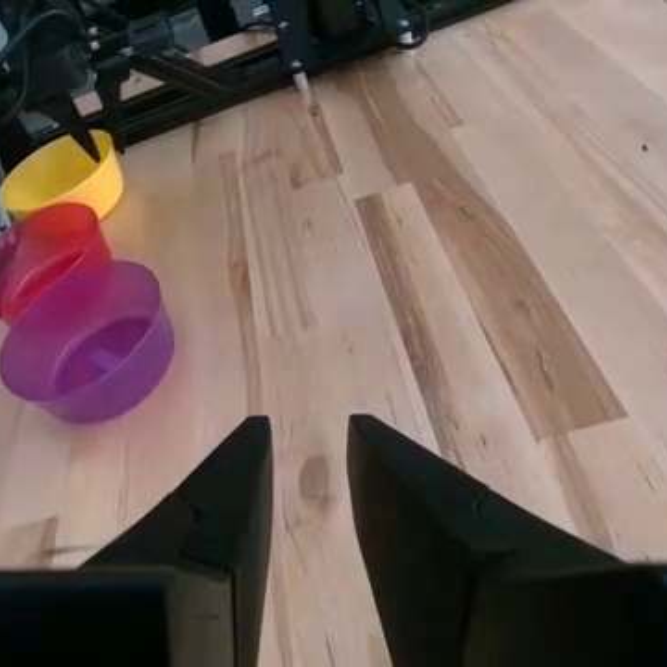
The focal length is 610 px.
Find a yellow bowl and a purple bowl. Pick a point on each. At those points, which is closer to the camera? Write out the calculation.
Yellow bowl: pixel (56, 176), depth ≈ 60.5 cm
Purple bowl: pixel (89, 341), depth ≈ 45.3 cm
Comparison: 45.3 < 60.5
Closer to the camera: purple bowl
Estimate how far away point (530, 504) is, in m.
0.275
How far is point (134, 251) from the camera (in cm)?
52.1
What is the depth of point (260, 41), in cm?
70.4
